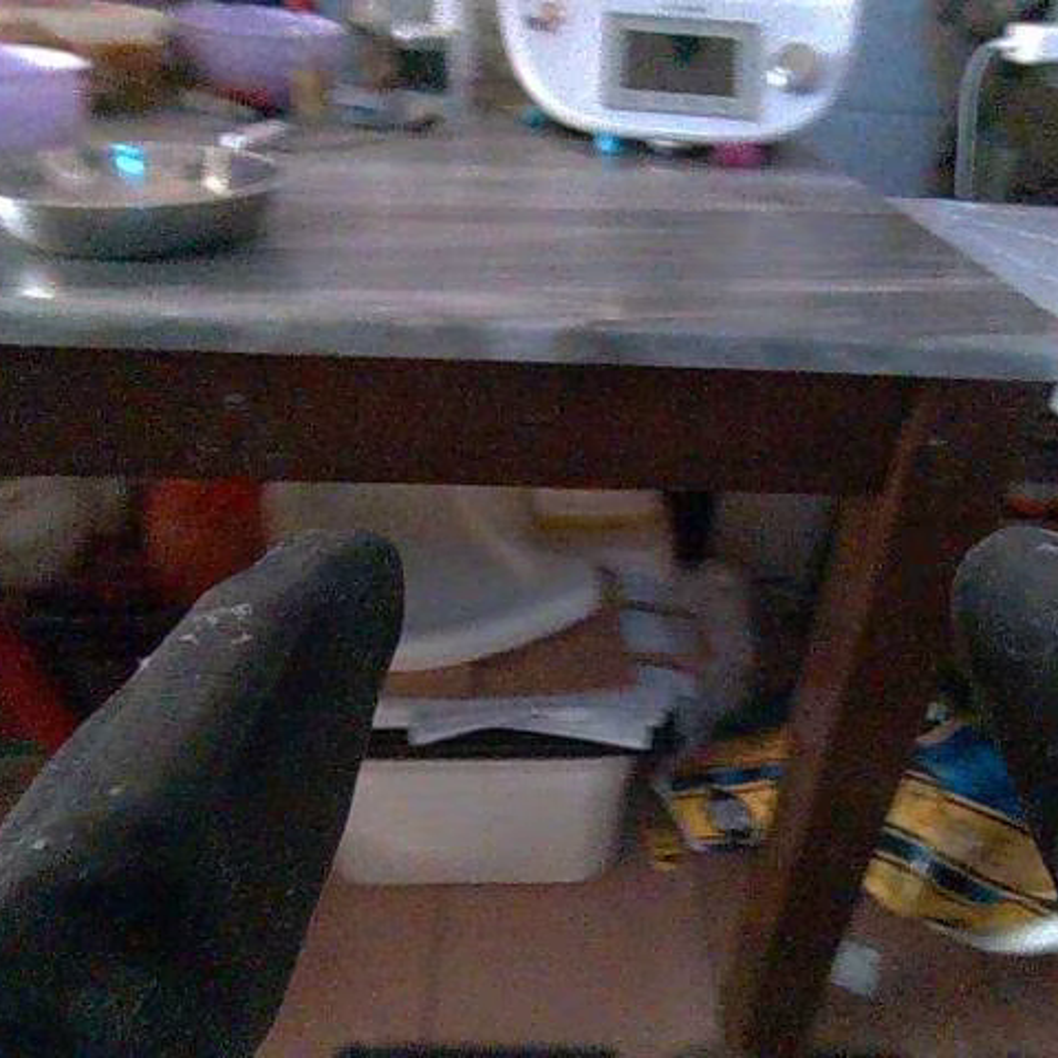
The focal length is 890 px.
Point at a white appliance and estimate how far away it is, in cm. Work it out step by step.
Position in the image: (679, 71)
Edges: (514, 71), (843, 71)
Span in the image = 843 − 514 = 329 px
Real span ≈ 24.7 cm
Depth = focal length × real span ÷ span in the image = 890 × 24.7 ÷ 329 = 66.8 cm
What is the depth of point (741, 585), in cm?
96.4
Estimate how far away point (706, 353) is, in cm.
36.1
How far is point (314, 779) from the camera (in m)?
0.074
